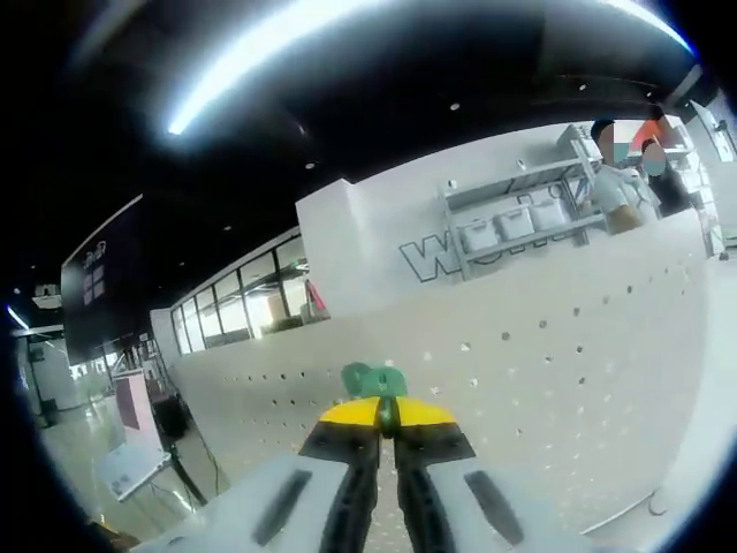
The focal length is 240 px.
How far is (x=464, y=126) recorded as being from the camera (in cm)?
217.7

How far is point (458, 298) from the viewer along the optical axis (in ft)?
0.47

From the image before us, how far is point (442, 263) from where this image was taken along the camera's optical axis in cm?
255.0

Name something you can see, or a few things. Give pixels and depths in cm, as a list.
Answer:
- green hook (371,380): 12.3 cm

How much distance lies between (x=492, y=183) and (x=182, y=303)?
7.25m

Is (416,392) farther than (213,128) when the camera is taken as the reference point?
No

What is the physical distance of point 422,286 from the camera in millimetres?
2625

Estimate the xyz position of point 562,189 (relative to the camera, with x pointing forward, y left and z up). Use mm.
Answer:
(2066, -2008, 1055)

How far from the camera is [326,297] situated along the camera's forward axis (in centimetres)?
273.5

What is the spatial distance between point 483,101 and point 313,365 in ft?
8.83

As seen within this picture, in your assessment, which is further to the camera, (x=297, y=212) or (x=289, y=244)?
(x=289, y=244)

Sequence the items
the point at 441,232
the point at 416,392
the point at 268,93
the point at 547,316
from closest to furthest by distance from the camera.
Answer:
the point at 547,316
the point at 416,392
the point at 268,93
the point at 441,232

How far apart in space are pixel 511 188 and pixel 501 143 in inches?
28.91

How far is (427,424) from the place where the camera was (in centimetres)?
8.2

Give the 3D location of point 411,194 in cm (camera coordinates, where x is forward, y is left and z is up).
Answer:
(265.8, -31.0, 101.6)

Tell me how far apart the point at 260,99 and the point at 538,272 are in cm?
215.2

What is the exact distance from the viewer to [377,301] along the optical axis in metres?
2.58

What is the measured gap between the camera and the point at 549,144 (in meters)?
2.05
